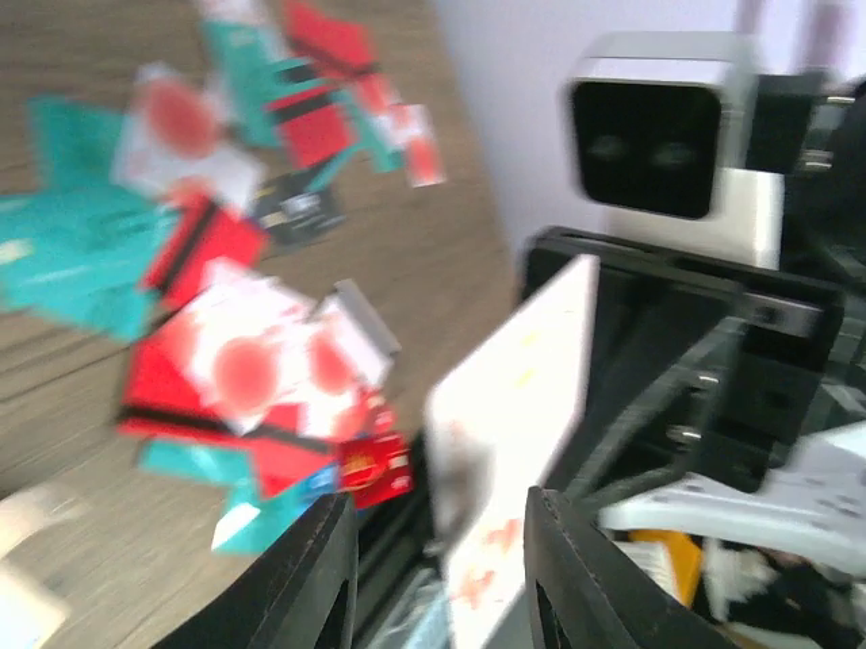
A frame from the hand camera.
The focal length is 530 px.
Query: If the red card @ [374, 469] got shoved toward the white VIP card @ [172, 145], would it move to the right from the camera's view?
(A) no (B) yes
Result: (A) no
Query: Would it be a mistake to describe the red card @ [374, 469] as being to the right of the white VIP card @ [172, 145] in this photo?
(A) no (B) yes
Result: (A) no
